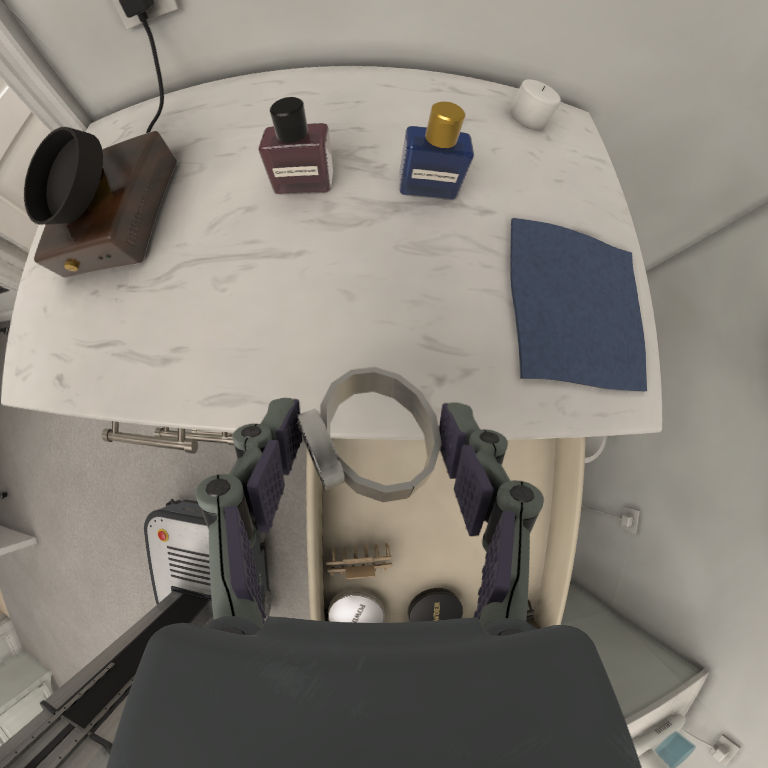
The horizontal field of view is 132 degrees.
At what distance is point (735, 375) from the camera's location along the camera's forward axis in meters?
0.496

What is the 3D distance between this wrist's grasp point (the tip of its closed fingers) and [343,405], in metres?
0.123

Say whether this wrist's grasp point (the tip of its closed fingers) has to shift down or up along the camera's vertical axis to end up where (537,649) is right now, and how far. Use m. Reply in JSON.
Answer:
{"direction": "down", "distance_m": 0.017}

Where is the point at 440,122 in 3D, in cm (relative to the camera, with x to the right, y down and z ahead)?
(4.1, -19.0, 18.9)

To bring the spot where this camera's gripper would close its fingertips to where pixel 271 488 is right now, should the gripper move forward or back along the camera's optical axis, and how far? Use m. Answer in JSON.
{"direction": "back", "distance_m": 0.033}

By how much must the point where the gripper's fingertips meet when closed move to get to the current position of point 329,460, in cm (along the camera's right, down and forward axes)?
(-1.5, 0.5, -1.7)

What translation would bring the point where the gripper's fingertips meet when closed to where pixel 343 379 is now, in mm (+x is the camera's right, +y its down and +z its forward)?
(-13, -26, 17)

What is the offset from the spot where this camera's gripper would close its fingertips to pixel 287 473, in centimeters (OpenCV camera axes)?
(-3.3, 1.3, -0.9)

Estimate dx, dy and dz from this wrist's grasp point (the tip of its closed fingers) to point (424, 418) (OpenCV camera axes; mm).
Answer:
(25, -7, 16)

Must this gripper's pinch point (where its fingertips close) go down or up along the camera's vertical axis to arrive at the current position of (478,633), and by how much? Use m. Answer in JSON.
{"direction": "down", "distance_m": 0.019}

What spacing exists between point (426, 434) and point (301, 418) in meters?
0.060

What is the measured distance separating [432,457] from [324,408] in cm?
5.2

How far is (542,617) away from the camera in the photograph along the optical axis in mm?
354

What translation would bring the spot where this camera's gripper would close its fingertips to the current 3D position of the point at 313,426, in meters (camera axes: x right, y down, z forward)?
(-0.021, -0.007, -0.013)

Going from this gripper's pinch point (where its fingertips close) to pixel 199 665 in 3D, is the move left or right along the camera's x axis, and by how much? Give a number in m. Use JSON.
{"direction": "left", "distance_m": 0.021}

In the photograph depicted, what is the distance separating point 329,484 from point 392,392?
60mm

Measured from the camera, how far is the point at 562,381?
0.271m

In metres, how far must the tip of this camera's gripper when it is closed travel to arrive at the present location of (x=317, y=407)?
0.128

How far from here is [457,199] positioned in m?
0.284

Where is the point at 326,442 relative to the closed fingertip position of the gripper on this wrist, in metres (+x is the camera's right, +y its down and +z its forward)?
(-0.016, -0.002, -0.016)
